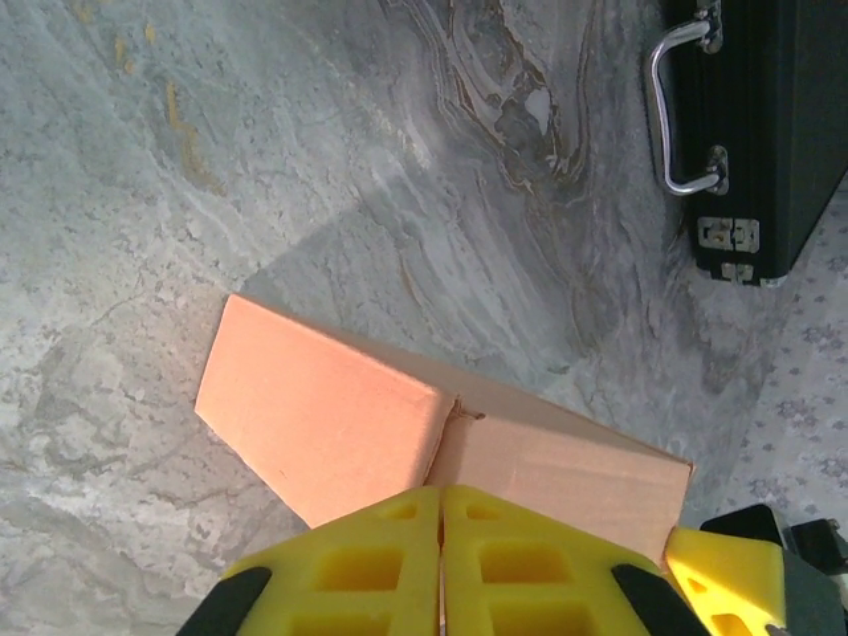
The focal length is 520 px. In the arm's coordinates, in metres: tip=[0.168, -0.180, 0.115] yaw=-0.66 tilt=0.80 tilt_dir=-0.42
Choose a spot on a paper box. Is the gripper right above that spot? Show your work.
Paper box: pixel (331, 411)
Going straight down, the gripper lands at: (343, 454)
Error right in the image ≈ 0.001 m
Error up in the image ≈ 0.008 m
Image right, in the arm's axes = (cos(yaw), sin(yaw)) = (cos(-0.66), sin(-0.66)) = (0.790, -0.613)
Image up, in the arm's axes = (-sin(yaw), cos(yaw)) = (0.613, 0.790)
Move = error right × image right + error up × image up = 0.001 × (0.790, -0.613) + 0.008 × (0.613, 0.790) = (0.006, 0.006) m
Target = tip + move = (0.168, -0.180) + (0.006, 0.006) = (0.174, -0.174) m
Length of the move = √(0.006² + 0.006²) = 0.008 m
Lined up (within 0.02 m)? 0.008 < 0.02, so yes
